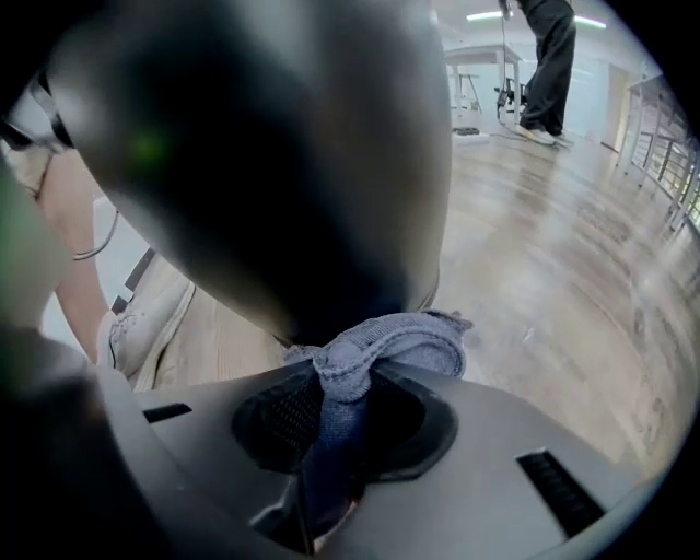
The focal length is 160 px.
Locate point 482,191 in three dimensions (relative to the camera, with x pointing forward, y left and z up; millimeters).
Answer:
(233, -244, 156)

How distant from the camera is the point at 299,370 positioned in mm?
83

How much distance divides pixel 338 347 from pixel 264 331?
124mm

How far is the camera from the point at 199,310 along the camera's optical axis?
239 mm

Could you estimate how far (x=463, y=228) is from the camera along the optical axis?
19.3cm

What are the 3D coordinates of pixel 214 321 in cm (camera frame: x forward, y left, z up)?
(21.0, 20.8, -6.8)

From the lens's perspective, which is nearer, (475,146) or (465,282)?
(465,282)

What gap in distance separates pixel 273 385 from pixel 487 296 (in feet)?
0.597

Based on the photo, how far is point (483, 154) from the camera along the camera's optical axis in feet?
1.154

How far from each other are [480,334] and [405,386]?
0.327ft

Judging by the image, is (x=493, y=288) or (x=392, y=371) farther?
(x=493, y=288)

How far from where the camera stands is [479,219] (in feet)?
0.638

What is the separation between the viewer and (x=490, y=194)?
0.225 m

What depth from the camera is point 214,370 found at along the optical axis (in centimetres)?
15.6

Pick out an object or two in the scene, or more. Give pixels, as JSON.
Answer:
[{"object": "grey cloth", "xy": [399, 341]}]

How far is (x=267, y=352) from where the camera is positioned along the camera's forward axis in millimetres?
158

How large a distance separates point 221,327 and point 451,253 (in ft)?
1.053
